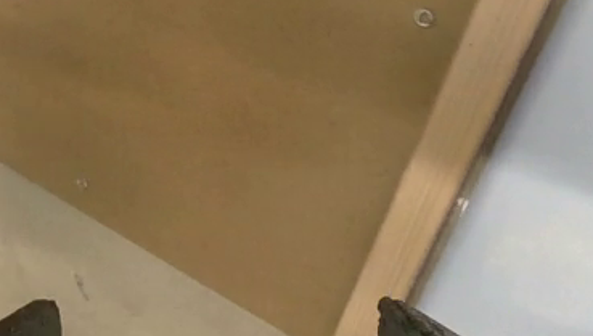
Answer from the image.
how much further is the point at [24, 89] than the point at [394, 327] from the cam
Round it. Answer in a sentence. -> Depth difference is 13cm.
